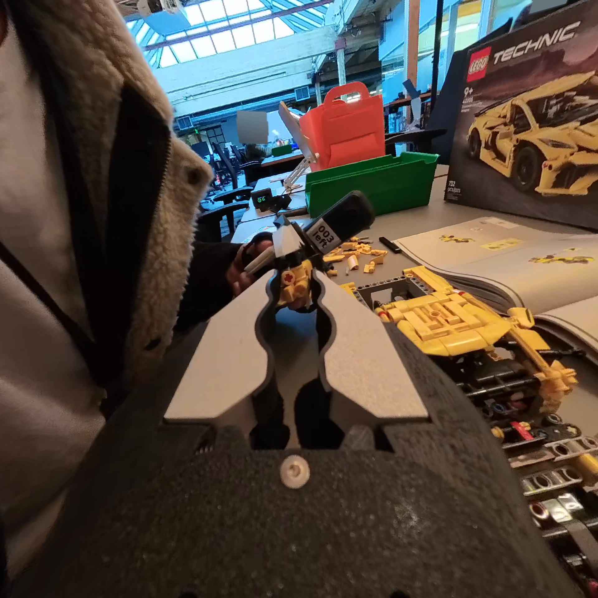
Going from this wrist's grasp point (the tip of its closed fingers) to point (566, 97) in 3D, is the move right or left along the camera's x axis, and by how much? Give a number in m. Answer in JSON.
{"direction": "right", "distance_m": 0.368}

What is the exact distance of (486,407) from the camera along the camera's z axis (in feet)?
0.493

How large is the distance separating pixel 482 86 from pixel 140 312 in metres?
0.642

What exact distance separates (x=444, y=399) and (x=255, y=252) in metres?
0.250

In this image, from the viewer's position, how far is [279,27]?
497.1cm

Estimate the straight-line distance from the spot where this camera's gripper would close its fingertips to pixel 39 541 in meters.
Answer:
0.237

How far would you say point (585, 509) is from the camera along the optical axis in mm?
122

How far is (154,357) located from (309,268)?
0.179 meters

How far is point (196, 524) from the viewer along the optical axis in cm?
4.3

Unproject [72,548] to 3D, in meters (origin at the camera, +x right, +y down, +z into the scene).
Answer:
(-0.039, 0.043, 0.043)

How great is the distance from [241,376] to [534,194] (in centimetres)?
55.7

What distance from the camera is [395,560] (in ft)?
0.129

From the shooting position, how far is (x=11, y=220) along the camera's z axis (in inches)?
5.54

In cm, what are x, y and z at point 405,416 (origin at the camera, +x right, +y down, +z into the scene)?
(2.7, 3.0, 6.3)

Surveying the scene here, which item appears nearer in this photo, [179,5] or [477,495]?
[477,495]

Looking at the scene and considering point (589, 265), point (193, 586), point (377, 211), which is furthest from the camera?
point (377, 211)

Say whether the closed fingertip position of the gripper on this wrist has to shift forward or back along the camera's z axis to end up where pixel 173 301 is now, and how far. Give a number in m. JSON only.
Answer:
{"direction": "forward", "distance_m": 0.063}

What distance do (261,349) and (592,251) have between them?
0.374 metres

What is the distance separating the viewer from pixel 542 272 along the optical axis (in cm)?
25.2

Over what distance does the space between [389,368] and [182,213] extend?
7.36 inches

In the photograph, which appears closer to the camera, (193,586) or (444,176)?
(193,586)

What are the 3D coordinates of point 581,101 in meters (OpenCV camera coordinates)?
(0.373, -0.261, 0.331)

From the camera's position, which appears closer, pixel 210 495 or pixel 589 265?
pixel 210 495

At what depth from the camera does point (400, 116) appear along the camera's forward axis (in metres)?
3.842

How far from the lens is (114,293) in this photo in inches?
7.75

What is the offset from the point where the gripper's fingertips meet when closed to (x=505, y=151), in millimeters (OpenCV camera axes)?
(359, -240, 281)

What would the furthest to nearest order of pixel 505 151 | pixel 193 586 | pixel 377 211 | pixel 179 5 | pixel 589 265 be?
pixel 179 5, pixel 377 211, pixel 505 151, pixel 589 265, pixel 193 586
